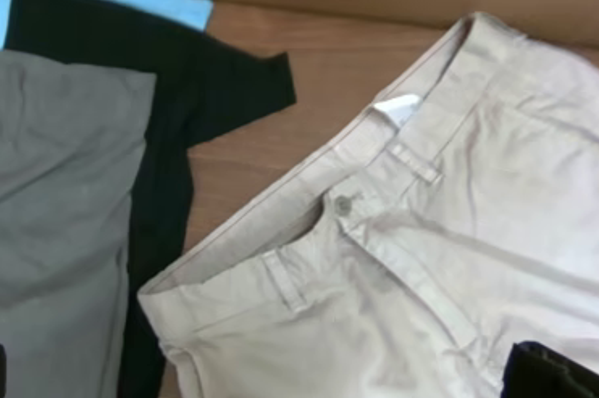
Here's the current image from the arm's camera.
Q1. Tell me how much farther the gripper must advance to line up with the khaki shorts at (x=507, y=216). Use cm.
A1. Around 33.0 cm forward.

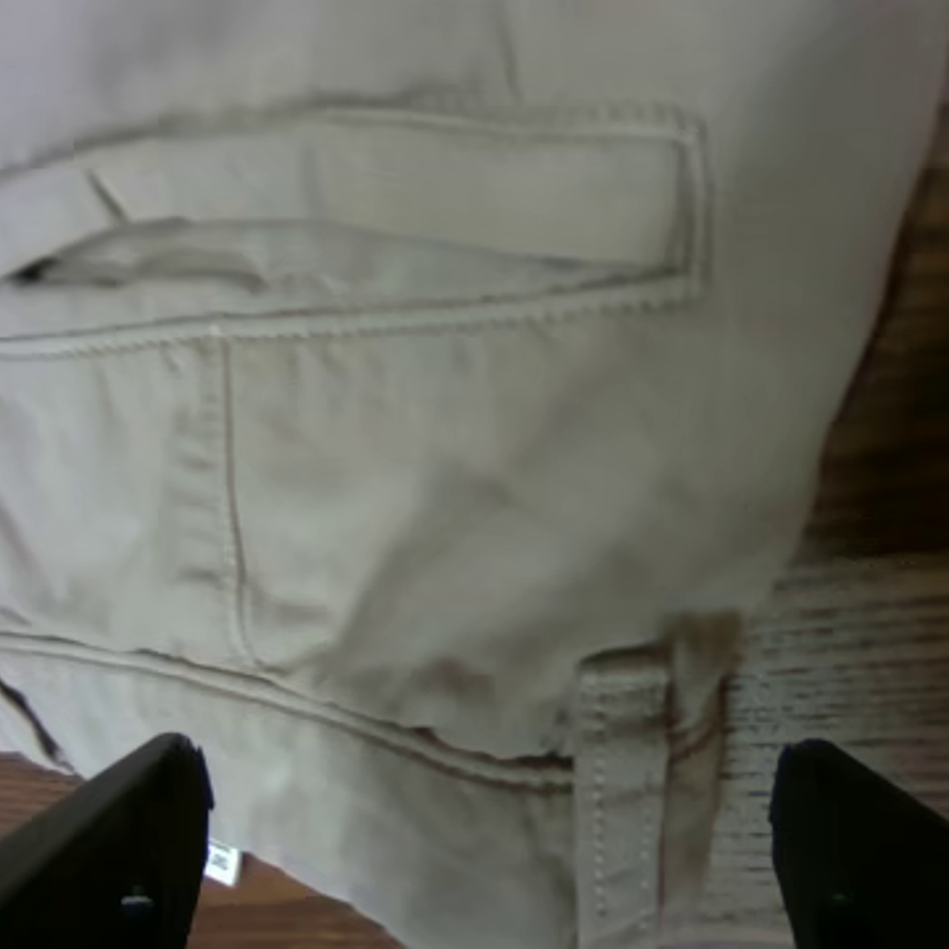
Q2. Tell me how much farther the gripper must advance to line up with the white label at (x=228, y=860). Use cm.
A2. Around 5.8 cm forward.

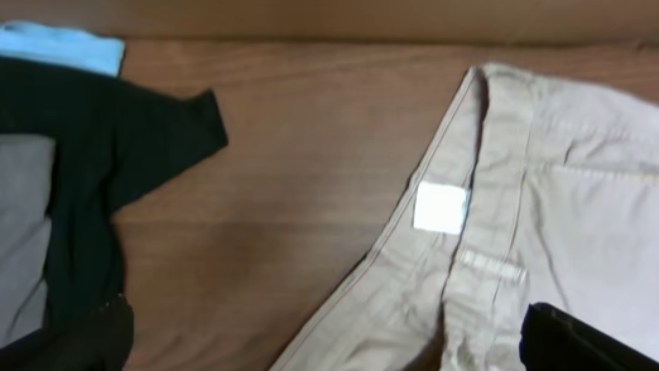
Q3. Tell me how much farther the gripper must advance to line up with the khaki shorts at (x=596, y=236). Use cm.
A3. Around 21.7 cm forward.

